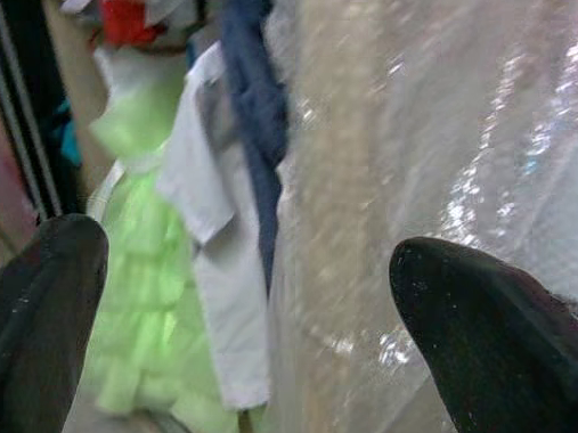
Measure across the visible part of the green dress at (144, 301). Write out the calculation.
Actual span ≈ 51.3 cm
Endpoints: (112, 105), (162, 411)
Span in the image = √((162 − 112)² + (411 − 105)²) = 310 px
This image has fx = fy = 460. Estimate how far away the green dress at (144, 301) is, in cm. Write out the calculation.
Depth = focal length × actual span ÷ span in the image = 460 × 51.3 ÷ 310 = 76.1 cm
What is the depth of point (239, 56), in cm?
48.6
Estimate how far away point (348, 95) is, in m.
0.223
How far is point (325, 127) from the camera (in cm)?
23.6
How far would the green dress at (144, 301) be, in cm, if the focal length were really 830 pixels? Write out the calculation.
Depth = focal length × actual span ÷ span in the image = 830 × 51.3 ÷ 310 = 137.4 cm
